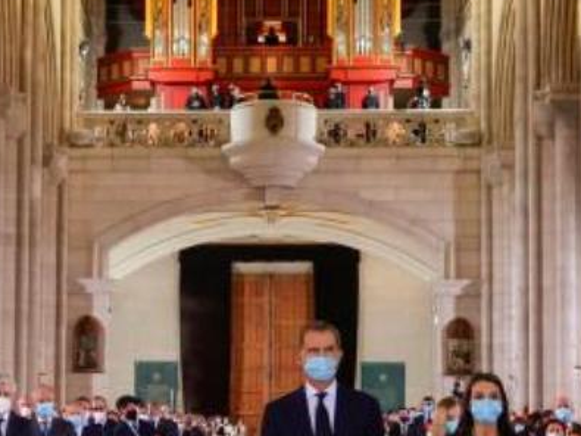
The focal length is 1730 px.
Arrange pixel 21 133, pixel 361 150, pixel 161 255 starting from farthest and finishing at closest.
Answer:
pixel 161 255
pixel 361 150
pixel 21 133

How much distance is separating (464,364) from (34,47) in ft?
42.0

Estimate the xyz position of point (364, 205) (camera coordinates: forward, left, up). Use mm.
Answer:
(39208, -1659, 281)

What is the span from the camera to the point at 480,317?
128ft

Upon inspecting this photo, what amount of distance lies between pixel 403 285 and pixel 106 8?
39.4 feet

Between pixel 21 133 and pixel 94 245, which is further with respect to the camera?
pixel 94 245

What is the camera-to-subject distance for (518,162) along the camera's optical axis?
32.4 m

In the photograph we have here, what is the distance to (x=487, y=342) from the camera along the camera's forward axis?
1489 inches

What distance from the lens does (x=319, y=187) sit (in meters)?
39.1

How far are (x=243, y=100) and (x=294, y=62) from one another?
3412mm

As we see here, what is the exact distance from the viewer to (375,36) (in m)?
42.0

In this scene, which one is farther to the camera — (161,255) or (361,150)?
(161,255)

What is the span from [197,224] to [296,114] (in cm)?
617

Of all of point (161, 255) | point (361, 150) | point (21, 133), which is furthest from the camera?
point (161, 255)

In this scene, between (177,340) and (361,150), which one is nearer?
(361,150)

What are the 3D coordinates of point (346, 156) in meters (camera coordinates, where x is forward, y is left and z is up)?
(39.34, -1.26, 1.39)

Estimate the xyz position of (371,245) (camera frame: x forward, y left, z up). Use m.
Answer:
(44.49, -2.07, -0.70)

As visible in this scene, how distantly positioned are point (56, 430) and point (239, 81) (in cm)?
2722

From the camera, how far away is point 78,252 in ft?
129

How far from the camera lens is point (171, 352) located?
1954 inches

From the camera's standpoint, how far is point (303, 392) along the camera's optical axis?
301 inches

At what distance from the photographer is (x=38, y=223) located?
34796 mm

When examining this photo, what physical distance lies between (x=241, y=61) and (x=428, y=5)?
17.6ft
